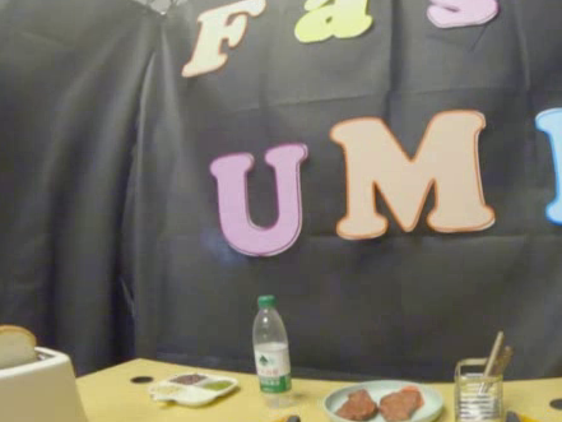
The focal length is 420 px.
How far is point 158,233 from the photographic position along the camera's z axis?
1328 millimetres

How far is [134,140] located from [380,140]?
0.879 metres

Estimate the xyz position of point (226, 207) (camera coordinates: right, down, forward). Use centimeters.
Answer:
(-16.6, -1.6, 124.9)

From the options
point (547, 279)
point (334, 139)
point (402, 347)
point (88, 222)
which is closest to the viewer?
point (547, 279)

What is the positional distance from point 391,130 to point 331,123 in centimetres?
17.0

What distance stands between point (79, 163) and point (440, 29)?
1.169m

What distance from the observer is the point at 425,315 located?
3.090 ft

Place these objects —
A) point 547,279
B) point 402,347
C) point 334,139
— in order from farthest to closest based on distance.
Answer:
1. point 334,139
2. point 402,347
3. point 547,279

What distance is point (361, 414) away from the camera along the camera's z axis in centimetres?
60.9

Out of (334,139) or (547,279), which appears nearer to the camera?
(547,279)

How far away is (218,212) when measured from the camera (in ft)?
4.134

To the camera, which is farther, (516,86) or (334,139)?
(334,139)

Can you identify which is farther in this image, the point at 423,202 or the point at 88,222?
the point at 88,222

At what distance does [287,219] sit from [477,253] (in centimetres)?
51.2

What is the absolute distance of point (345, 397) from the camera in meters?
0.709

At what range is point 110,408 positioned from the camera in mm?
719

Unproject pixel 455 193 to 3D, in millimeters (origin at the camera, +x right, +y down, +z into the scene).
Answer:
(415, -56, 943)

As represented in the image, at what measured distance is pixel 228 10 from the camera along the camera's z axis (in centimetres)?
138.8

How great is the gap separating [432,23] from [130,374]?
133.4cm

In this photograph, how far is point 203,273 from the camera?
1.245 meters

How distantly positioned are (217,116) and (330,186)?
0.491 meters

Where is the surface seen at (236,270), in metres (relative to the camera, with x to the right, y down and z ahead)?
(-0.133, 0.192, 1.200)

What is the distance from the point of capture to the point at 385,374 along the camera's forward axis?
0.967 metres
